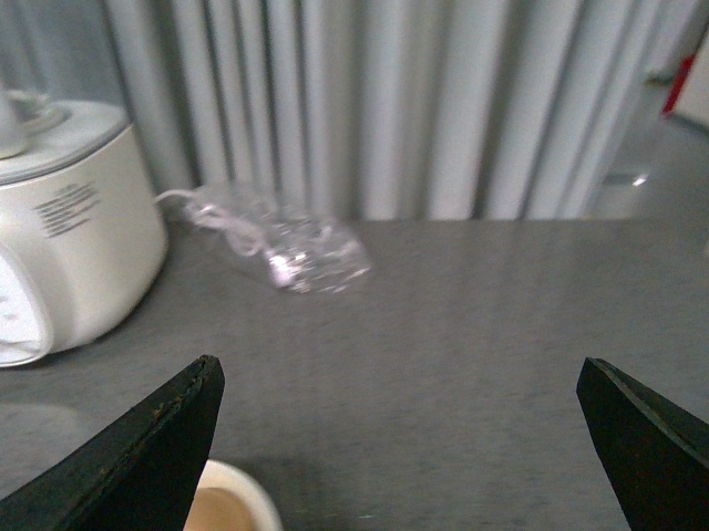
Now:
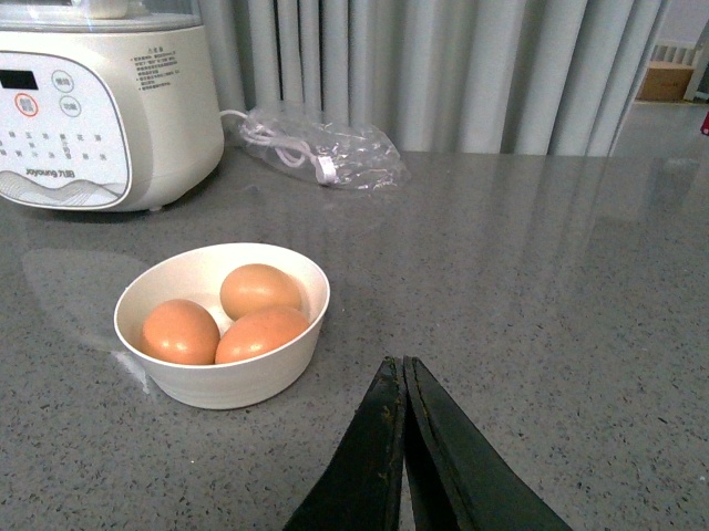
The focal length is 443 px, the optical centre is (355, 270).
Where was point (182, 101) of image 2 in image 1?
[106, 231]
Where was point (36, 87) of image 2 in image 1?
out of view
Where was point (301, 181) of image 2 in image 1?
[257, 280]
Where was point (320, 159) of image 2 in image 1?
[275, 259]
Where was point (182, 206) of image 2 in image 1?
[119, 331]
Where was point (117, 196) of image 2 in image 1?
[35, 352]
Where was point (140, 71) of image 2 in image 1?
[46, 218]
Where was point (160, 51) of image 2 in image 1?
[71, 189]
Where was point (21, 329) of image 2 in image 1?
out of view
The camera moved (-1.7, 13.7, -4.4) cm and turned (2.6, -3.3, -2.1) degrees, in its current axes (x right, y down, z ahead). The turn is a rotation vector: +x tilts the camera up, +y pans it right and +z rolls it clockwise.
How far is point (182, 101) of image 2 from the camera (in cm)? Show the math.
Same point in image 1: (106, 231)
Lens distortion: small
With the camera's turn undone = (106, 231) rotated by (-2.6, 3.3, 2.1) degrees = (140, 244)
Parallax in y = 244 - 101 = 143 px
Pixels from centre = 244 - 270 = -26 px
Depth = (focal length * move down - pixels from centre * move ahead) / parallax = (443 * 13.7 - (-26) * (-4.4)) / 143 = (6069.1 - 114.4) / 143 = 5954.7 / 143 = 41.6 cm
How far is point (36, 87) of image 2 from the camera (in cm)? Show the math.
Same point in image 1: out of view, so can't triangulate
Estimated depth ~ 34.7 cm
